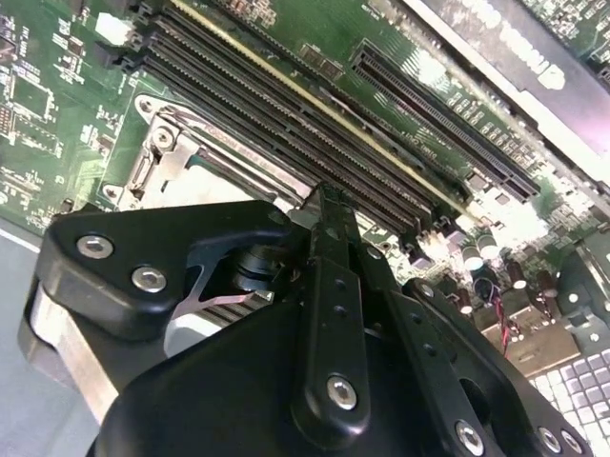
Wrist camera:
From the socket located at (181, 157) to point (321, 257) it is 3.7 inches.
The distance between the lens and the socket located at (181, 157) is 6.4 inches.
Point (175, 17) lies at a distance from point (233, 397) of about 5.0 inches.
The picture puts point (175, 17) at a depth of 5.1 inches.
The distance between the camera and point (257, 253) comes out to 4.2 inches.
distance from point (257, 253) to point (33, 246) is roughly 7.1 inches
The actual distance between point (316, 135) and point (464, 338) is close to 3.6 inches.
